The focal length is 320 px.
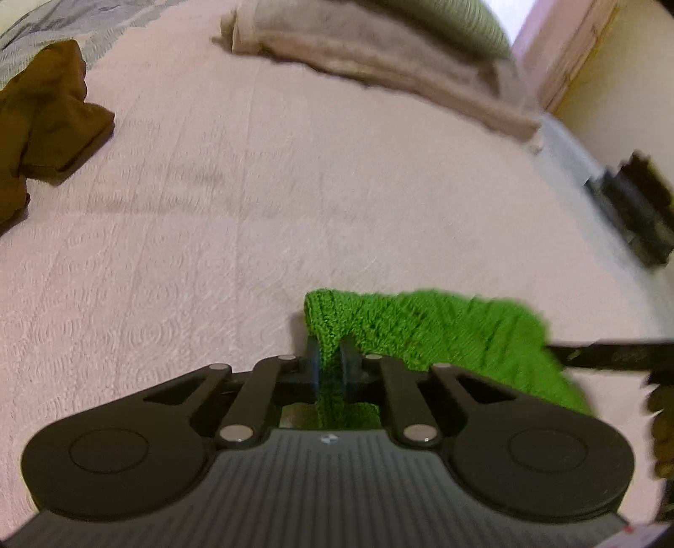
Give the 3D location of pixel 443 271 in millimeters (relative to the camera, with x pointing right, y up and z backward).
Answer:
(92, 0, -257)

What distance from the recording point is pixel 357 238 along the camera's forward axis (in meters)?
0.245

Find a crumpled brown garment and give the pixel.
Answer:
[41,126]

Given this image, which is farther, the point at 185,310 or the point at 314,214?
the point at 314,214

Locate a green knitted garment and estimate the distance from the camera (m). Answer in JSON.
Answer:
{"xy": [442, 332], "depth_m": 0.184}

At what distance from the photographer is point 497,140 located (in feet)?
1.800

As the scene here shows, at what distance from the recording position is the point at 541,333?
206 mm

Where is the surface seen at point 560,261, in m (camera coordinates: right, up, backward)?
(0.314, 0.013, -0.356)

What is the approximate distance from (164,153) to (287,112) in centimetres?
15.5

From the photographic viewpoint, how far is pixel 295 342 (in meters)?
0.180

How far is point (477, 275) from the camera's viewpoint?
271 millimetres

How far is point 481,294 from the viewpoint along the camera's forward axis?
0.258 m

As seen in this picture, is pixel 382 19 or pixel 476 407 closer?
pixel 476 407

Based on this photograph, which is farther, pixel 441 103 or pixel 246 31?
pixel 441 103

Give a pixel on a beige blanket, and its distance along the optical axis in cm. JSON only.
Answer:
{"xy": [379, 54], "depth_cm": 43.1}

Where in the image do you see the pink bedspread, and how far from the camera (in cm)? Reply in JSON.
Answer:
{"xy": [253, 210], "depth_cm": 22.8}

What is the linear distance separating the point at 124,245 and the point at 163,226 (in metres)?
0.031

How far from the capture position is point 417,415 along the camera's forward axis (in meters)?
0.069

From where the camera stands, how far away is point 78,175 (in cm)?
18.9

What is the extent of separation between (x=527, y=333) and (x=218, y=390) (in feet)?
0.705

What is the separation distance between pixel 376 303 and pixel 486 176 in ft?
1.133
